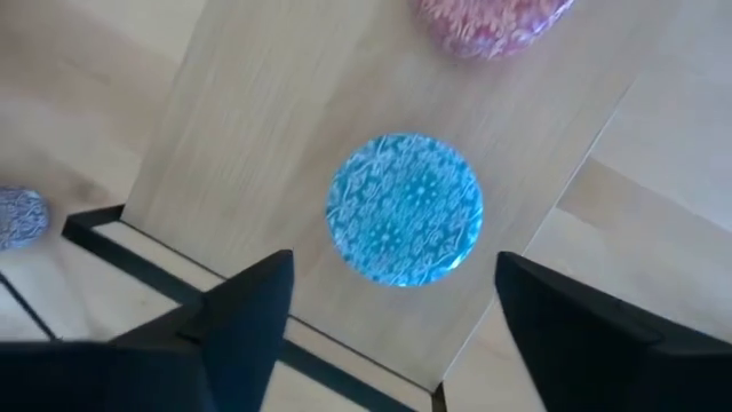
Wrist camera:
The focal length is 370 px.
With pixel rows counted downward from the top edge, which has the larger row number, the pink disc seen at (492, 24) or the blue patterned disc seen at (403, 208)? the blue patterned disc
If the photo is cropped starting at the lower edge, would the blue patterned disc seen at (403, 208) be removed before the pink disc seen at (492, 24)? yes
